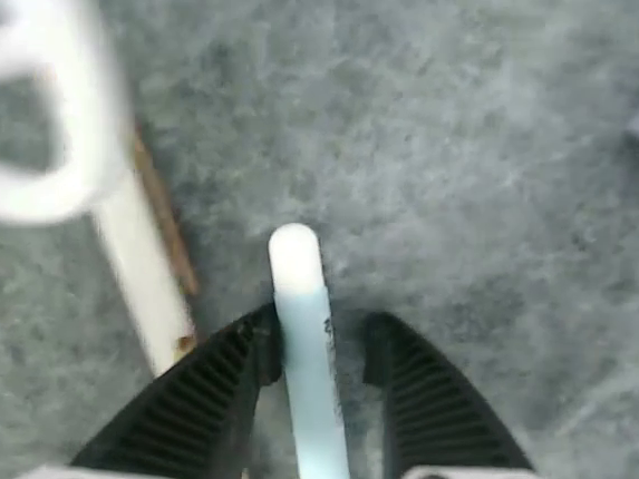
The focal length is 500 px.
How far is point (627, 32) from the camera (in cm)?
10.4
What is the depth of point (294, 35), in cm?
10.5
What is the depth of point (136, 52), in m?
0.11
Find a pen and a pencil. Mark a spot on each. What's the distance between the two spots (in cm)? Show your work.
Pen: pixel (303, 308), depth ≈ 11.6 cm
Pencil: pixel (164, 230), depth ≈ 11.2 cm
Gap in the image plane ≈ 3.6 cm
Depth gap = 11.6 - 11.2 = 0.4 cm
Distance = sqrt(gap in the image plane^2 + depth gap^2) = sqrt(3.6^2 + 0.4^2) = 3.6 cm
